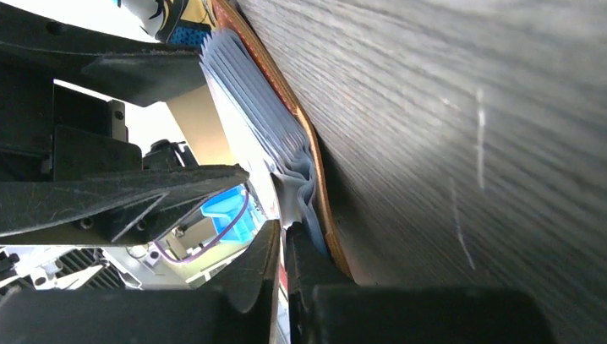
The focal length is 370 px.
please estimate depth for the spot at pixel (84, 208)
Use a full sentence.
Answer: The spot at pixel (84, 208) is at a depth of 14.4 cm.
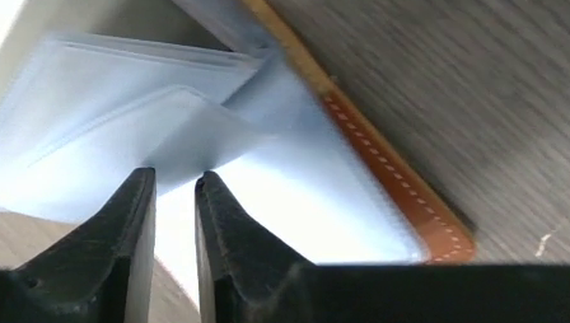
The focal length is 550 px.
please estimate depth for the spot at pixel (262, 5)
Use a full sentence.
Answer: The spot at pixel (262, 5) is at a depth of 14.0 cm.
